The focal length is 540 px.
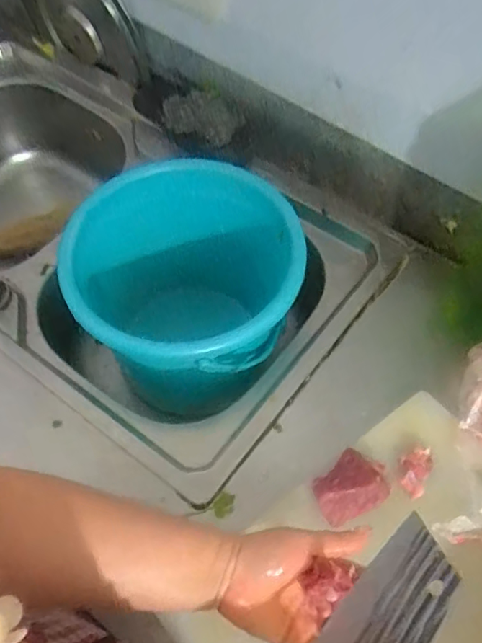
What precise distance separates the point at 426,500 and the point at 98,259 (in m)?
0.509

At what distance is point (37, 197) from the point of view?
40.92 inches

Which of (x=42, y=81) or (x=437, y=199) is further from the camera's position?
(x=42, y=81)

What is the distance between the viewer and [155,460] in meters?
0.586

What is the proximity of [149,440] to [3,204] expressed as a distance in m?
0.657

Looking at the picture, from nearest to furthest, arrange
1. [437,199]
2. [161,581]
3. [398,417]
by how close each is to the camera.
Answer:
[161,581], [398,417], [437,199]

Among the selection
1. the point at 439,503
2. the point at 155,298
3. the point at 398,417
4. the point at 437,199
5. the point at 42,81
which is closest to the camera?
the point at 439,503

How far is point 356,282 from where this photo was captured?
722mm

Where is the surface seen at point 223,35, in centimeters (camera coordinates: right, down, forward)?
(-2.8, -37.6, 79.0)

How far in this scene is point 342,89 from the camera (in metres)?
0.677

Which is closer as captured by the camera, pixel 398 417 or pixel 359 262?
pixel 398 417

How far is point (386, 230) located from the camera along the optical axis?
2.496 ft

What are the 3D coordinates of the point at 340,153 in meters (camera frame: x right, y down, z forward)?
(0.125, -0.210, 0.750)

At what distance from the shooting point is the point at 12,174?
100.8 centimetres

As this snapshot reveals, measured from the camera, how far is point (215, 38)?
0.799m

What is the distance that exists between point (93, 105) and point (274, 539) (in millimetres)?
801

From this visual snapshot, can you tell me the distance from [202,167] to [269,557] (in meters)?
0.494

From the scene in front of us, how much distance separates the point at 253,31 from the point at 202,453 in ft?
1.815

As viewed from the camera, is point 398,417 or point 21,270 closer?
point 398,417

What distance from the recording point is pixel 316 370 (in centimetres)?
64.0

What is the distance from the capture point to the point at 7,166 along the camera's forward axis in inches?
40.02

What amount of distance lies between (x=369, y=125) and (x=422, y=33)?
0.390 feet

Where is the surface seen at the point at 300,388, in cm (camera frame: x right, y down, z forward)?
(6.8, 8.3, 62.8)
